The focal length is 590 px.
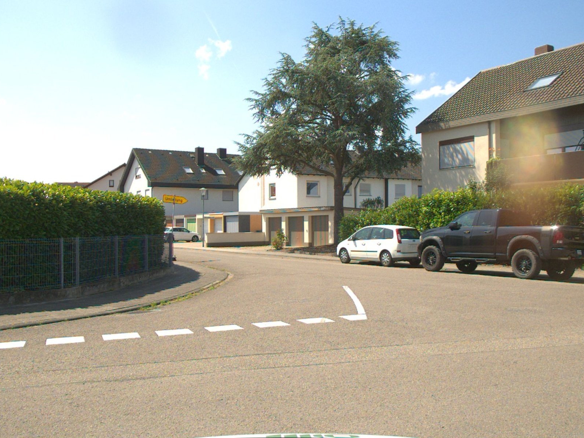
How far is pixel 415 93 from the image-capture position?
35039 mm

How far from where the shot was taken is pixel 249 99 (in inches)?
1451

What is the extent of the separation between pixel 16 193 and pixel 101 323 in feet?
13.9

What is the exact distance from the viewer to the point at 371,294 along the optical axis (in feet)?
41.5

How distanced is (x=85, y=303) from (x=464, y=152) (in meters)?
24.2

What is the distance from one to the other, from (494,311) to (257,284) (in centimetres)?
733

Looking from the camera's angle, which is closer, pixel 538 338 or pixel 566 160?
pixel 538 338

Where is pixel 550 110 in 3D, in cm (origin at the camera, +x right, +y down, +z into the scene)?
(1255, -501, 2878)

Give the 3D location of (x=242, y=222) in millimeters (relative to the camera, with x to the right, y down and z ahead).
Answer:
(-4323, 275, 50971)

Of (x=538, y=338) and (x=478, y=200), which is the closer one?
(x=538, y=338)

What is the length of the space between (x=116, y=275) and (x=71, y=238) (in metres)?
2.03

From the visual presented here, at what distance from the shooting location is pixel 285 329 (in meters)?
8.51

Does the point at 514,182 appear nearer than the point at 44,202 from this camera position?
No

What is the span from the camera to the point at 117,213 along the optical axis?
15714 mm

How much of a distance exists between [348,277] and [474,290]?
477 centimetres

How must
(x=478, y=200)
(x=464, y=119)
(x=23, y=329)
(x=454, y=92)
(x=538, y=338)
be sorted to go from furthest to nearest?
(x=454, y=92)
(x=464, y=119)
(x=478, y=200)
(x=23, y=329)
(x=538, y=338)

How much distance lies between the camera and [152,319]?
1005 cm

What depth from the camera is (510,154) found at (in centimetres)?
3065

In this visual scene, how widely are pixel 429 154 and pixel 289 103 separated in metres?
9.00

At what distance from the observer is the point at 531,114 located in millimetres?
29580

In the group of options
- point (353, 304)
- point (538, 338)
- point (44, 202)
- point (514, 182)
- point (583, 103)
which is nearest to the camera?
point (538, 338)

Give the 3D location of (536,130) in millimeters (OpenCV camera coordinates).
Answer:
(12133, -4186, 29445)

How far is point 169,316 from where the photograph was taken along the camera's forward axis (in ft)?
34.2
